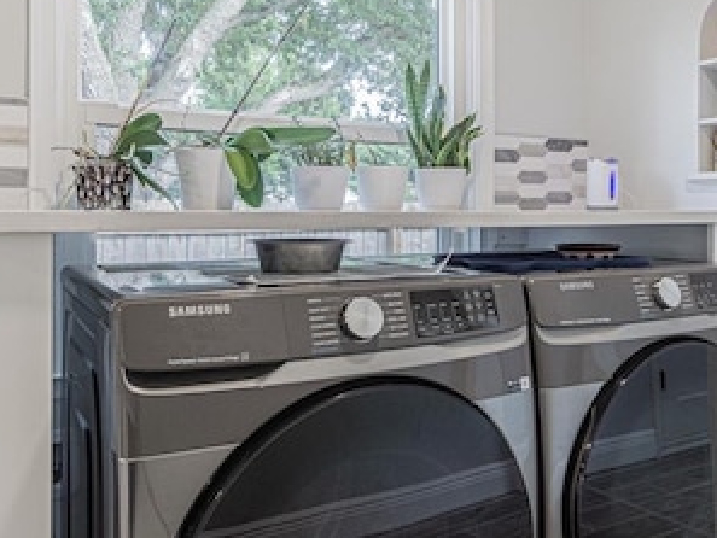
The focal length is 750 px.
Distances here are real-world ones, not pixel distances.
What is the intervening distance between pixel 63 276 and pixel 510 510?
3.23 ft

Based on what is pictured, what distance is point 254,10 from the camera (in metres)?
2.28

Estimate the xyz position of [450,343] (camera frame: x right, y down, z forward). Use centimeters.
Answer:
(15, 12, 124)

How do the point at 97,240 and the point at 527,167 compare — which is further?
the point at 527,167

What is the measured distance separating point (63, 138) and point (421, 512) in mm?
1327

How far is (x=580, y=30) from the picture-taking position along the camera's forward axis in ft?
9.22

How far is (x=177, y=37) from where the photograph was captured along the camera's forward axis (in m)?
2.17

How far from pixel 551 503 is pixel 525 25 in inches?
73.9

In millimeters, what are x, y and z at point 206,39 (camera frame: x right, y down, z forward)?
(-440, -672, 2209)

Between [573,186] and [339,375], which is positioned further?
[573,186]

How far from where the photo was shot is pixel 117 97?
208 cm

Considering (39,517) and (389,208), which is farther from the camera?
(389,208)

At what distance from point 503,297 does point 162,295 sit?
1.89 ft

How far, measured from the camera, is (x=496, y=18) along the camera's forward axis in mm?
2598

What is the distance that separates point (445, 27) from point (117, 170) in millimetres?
1357

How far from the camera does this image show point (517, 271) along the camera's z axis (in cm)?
160

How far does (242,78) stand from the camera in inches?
89.0

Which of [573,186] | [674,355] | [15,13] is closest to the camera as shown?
[674,355]

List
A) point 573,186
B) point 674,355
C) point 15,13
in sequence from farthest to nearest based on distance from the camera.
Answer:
1. point 573,186
2. point 15,13
3. point 674,355

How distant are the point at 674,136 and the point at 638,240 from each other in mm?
557

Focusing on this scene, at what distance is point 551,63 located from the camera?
274cm

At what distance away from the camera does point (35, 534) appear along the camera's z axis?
3.84ft

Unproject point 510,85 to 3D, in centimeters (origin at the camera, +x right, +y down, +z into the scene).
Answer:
(55, -66, 264)
